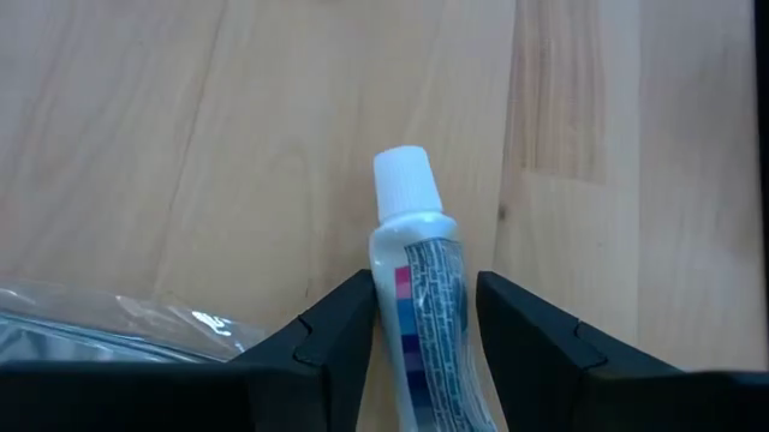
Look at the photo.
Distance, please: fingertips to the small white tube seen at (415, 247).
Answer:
0.021 metres
